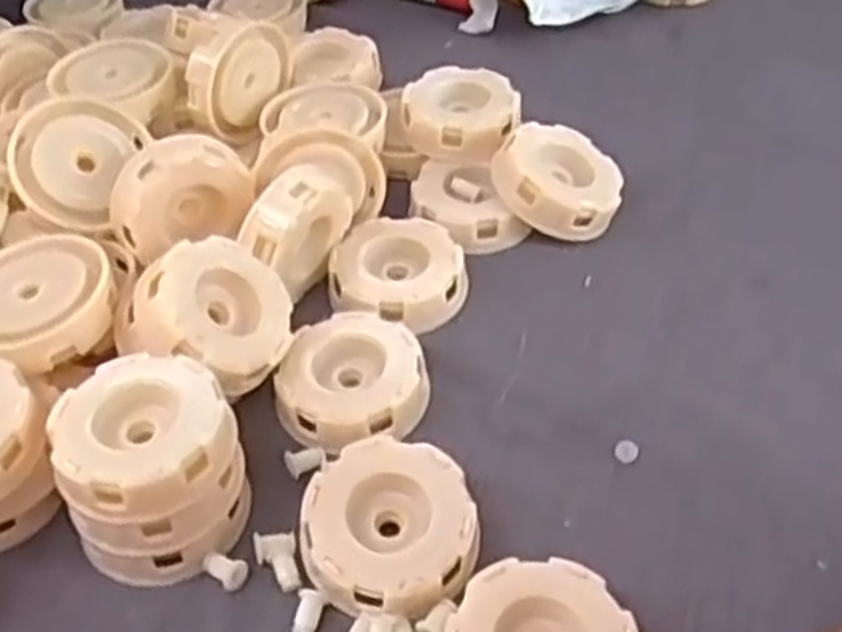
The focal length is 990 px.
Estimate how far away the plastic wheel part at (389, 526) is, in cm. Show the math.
Edge pixels: (386, 436), (386, 612)
Physical size ≈ 6.7 cm
Size in the image = 612 - 436 = 176 px
Depth = focal length * physical size / size in the image = 990 * 6.7 / 176 = 37.7 cm
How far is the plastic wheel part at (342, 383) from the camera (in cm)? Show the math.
Edge pixels: (272, 385), (430, 385)
Physical size ≈ 6.9 cm
Size in the image = 430 - 272 = 158 px
Depth = focal length * physical size / size in the image = 990 * 6.9 / 158 = 43.2 cm
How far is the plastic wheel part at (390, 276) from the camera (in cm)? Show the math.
Edge pixels: (328, 275), (468, 275)
Physical size ≈ 6.9 cm
Size in the image = 468 - 328 = 140 px
Depth = focal length * physical size / size in the image = 990 * 6.9 / 140 = 48.8 cm
